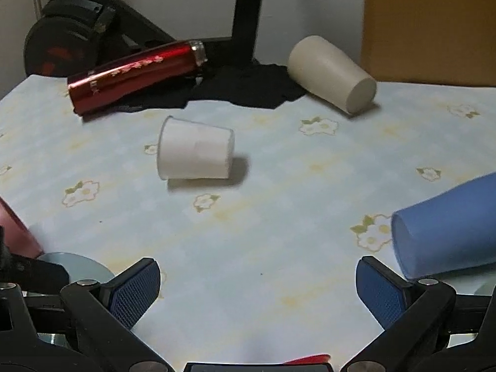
(1) Horizontally in the photo, is the path from the blue cup @ (480, 221) to the black cloth @ (257, 85) to the right or to the left?
Solution: left
(2) Compared to the blue cup @ (480, 221), is the black cloth @ (257, 85) down or up on screen?
Solution: up
(3) What camera-frame translation would place the black cloth @ (257, 85) exactly where the beige cup @ (318, 65) is (left/right, up/down, forward/back)? (in cm) Use signs: + is right and up and forward.
Solution: [+7.7, +1.2, -6.0]
(4) From where the camera sits, is the blue cup @ (480, 221) closer or farther than the beige cup @ (318, 65)?
Solution: closer
